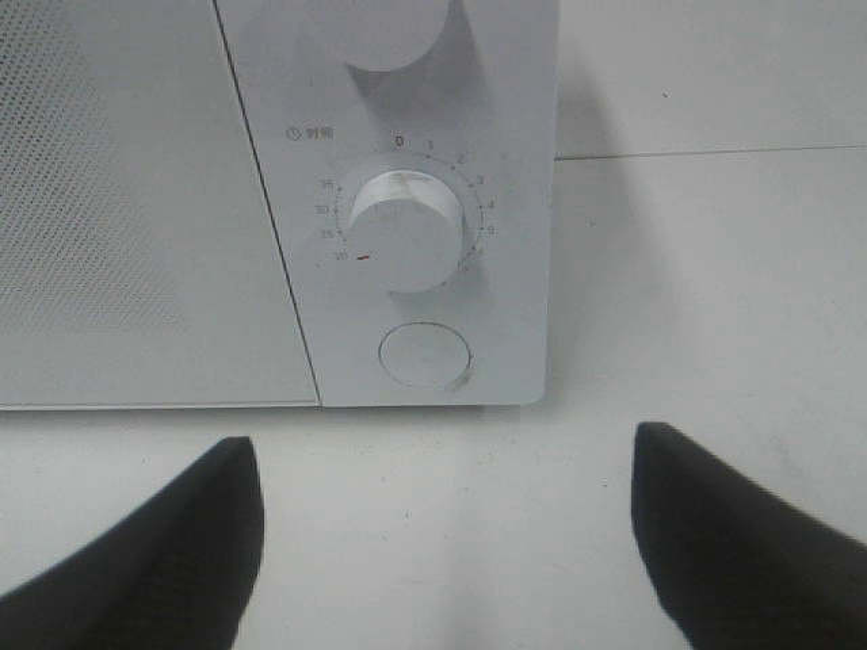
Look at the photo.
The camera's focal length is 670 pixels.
Operator: To point directly at the microwave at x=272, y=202, which way does the arm need to shift in the wrist camera view, upward or downward?
Robot: up
Operator: How far in the gripper's pointing direction does the microwave lie beyond the fingertips in mm? Roughly is fine. Number only.
Robot: 129
Operator: Is the microwave leftward or rightward of the gripper?
Robot: left
